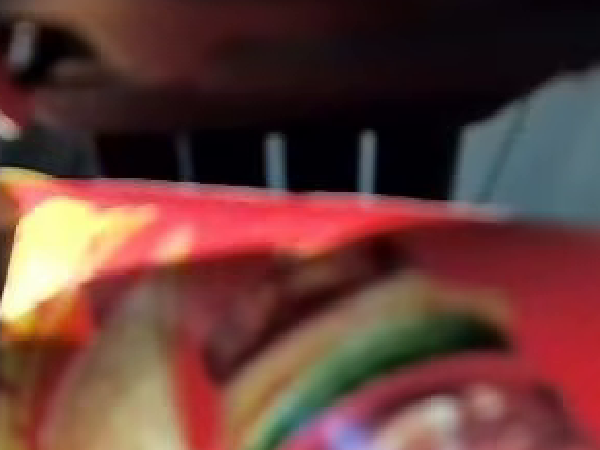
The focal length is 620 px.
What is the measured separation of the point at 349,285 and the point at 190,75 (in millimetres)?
30

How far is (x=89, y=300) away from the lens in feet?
0.29

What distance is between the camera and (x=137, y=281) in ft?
0.28

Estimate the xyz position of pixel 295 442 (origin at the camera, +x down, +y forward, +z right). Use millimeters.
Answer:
(23, 64, -1)

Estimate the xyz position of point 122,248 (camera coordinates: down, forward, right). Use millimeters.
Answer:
(3, 89, -26)

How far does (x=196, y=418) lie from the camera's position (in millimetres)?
72

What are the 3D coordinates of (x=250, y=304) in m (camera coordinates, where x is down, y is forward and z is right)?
(0.010, 0.074, -0.006)

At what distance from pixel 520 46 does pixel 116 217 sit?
0.197 feet

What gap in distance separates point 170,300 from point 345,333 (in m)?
0.03

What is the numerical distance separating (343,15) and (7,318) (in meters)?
0.07

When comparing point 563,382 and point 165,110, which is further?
point 165,110

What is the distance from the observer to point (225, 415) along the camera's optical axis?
2.76 inches

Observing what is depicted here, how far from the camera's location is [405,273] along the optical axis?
0.07 meters

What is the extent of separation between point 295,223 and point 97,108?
0.03 meters

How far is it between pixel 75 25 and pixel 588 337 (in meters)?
0.06

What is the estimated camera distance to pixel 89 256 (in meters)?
0.09

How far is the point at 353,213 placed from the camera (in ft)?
0.26

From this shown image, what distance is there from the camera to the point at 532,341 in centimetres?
6.1

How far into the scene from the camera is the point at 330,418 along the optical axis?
0.06 m
